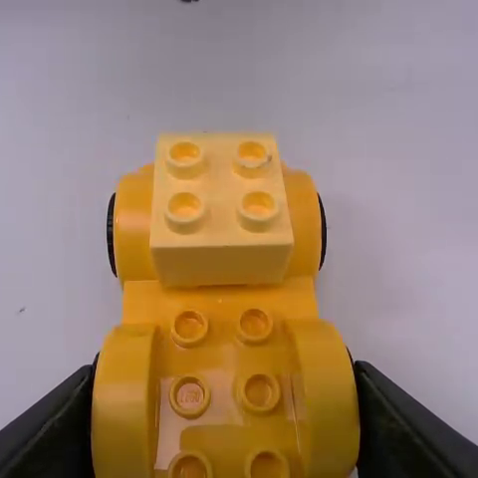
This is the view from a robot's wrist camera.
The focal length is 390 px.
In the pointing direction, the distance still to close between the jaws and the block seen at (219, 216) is 1.2 cm.
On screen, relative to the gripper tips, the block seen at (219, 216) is higher.
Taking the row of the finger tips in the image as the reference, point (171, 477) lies below it.
